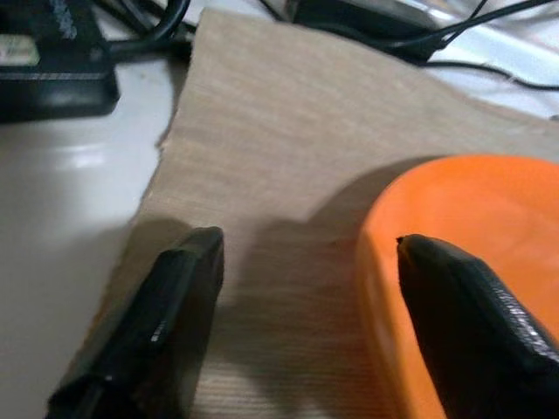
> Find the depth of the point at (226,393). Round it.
9 cm
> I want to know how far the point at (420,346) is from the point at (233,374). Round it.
5 cm
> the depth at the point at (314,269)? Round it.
12 cm
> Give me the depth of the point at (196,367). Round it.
7 cm
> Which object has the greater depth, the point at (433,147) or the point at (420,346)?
the point at (433,147)
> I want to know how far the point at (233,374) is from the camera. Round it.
9 cm
